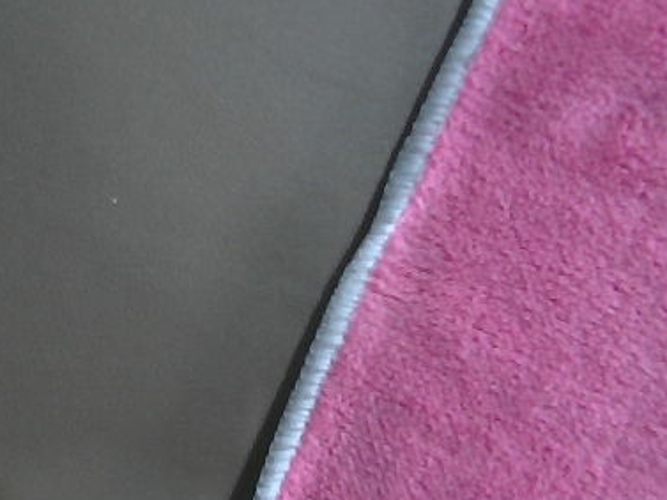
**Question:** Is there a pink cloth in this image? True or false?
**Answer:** true

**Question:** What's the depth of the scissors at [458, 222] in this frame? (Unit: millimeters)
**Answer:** not in the image

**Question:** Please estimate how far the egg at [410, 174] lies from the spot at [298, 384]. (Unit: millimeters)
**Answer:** not in this picture

